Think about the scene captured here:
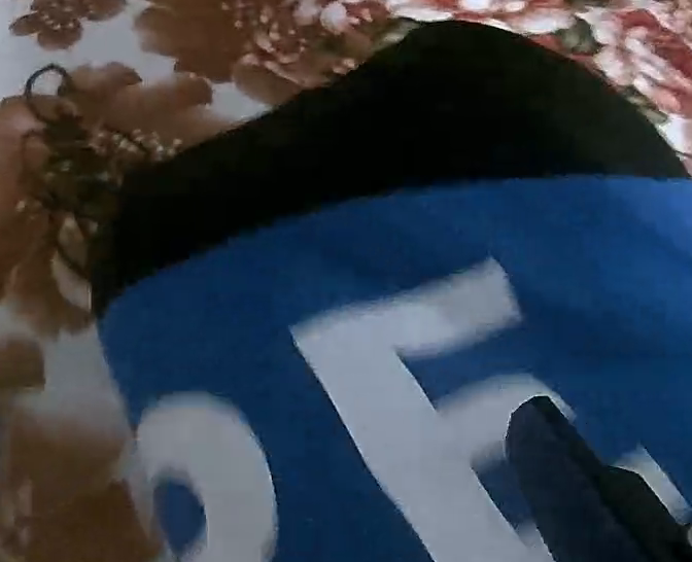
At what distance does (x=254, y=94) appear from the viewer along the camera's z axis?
15.79 inches

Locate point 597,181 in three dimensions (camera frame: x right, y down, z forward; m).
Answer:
(0.097, -0.036, 0.226)

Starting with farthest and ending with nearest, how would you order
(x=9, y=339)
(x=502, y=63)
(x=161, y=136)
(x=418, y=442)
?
(x=161, y=136) → (x=9, y=339) → (x=502, y=63) → (x=418, y=442)

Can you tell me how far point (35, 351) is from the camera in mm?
286

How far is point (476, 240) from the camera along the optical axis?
20.8 centimetres

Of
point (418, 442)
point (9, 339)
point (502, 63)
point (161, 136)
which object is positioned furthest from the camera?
point (161, 136)

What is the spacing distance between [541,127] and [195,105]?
24.3 cm

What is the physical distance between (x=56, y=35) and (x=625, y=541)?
0.459 m

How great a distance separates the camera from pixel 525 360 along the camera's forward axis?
190mm

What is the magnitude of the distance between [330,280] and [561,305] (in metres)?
0.077

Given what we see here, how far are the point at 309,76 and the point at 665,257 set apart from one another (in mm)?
280

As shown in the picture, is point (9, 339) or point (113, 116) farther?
point (113, 116)

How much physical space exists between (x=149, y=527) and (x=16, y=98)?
0.300 metres

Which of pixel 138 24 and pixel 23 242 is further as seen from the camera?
pixel 138 24

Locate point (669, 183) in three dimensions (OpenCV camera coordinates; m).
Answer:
(0.136, -0.037, 0.237)

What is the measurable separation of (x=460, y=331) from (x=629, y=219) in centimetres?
8.5

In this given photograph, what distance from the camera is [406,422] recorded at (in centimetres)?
17.6

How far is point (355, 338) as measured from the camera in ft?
0.620

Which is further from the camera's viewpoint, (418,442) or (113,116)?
(113,116)

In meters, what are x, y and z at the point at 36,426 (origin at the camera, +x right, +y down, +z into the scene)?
(-0.141, 0.071, 0.264)

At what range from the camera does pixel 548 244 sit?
8.28 inches

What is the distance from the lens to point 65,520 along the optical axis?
9.48 inches

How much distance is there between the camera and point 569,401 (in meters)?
0.183
